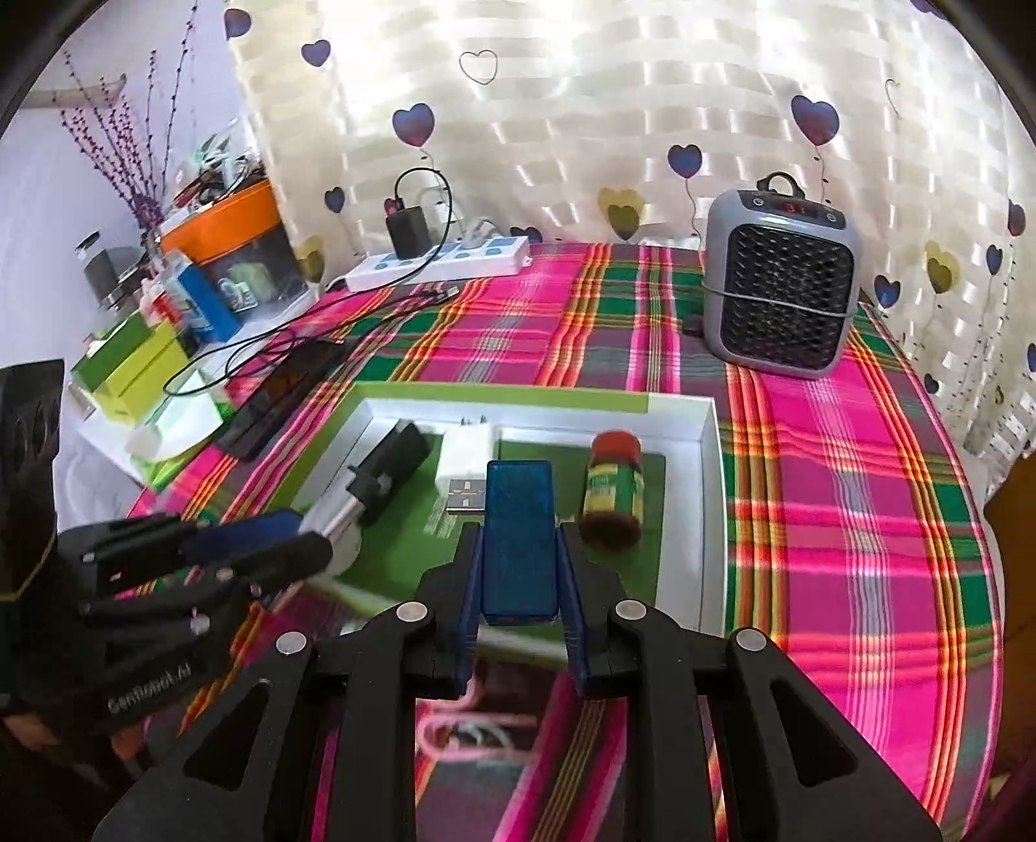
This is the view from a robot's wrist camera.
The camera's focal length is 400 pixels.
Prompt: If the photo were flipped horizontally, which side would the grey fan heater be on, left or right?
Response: Left

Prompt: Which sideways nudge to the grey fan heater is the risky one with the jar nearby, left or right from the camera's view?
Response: Left

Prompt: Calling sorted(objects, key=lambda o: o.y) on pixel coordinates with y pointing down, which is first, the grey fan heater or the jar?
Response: The grey fan heater

